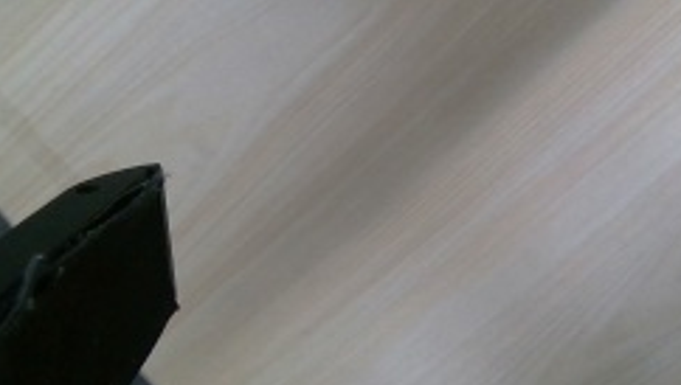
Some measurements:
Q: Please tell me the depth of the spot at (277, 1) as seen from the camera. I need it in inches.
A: roughly 10 in
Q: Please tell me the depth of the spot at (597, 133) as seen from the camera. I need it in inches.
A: roughly 9 in
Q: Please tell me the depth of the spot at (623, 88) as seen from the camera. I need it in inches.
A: roughly 9 in
